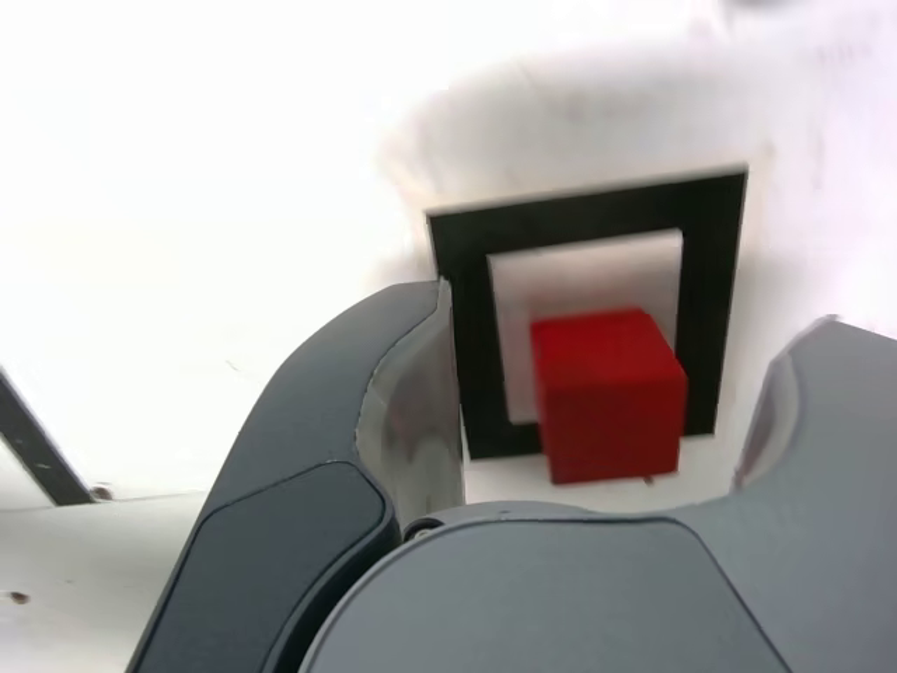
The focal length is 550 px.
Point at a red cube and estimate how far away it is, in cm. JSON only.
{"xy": [606, 394], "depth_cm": 15.8}
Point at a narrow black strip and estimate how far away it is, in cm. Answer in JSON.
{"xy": [31, 449], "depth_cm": 22.5}
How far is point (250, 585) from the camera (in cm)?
6.2
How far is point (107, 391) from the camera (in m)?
0.209
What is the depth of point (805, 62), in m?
0.146
